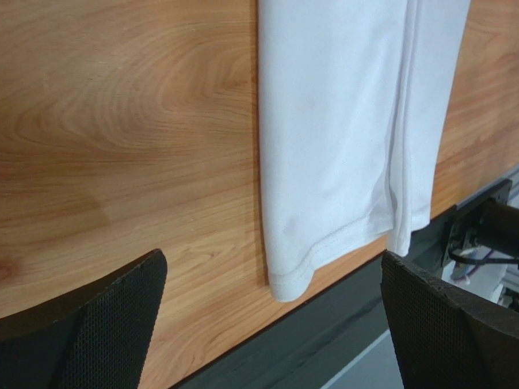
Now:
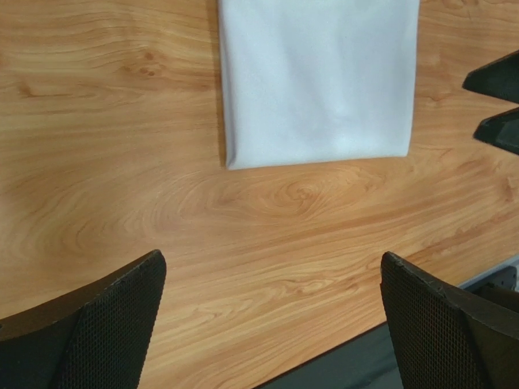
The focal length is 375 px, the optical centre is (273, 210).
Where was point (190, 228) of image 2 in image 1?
[177, 127]
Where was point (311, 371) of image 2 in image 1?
[316, 306]
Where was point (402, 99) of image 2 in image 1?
out of view
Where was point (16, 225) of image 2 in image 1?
out of view
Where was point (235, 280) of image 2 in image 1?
[240, 206]
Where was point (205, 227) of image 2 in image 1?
[201, 125]
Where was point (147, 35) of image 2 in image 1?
out of view
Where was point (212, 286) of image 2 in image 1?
[209, 216]
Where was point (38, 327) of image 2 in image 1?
on the gripper
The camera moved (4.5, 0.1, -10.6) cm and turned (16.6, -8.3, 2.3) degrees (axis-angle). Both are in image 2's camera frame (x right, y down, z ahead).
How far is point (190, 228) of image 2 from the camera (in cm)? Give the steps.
Same point in image 1: (177, 127)
Lens distortion: small
With the camera's turn undone = (177, 127) rotated by (-16.6, 8.3, -2.3) degrees = (234, 241)
Parallax in x = 234 - 190 = 44 px
Pixels from centre = 234 - 273 = -39 px
Depth = (focal length × move right - pixels from centre × move ahead) / parallax = (375 × 4.5 - (-39) × (-10.6)) / 44 = (1687.5 - 413.4) / 44 = 1274.1 / 44 = 29.0 cm
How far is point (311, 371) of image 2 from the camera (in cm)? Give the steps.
Same point in image 1: (316, 306)
Lens distortion: small
With the camera's turn undone = (316, 306) rotated by (-16.6, 8.3, -2.3) degrees = (389, 437)
Parallax in x = 389 - 311 = 78 px
Pixels from centre = 389 - 273 = 116 px
Depth = (focal length × move right - pixels from centre × move ahead) / parallax = (375 × 4.5 - 116 × (-10.6)) / 78 = (1687.5 - (-1229.6)) / 78 = 2917.1 / 78 = 37.4 cm
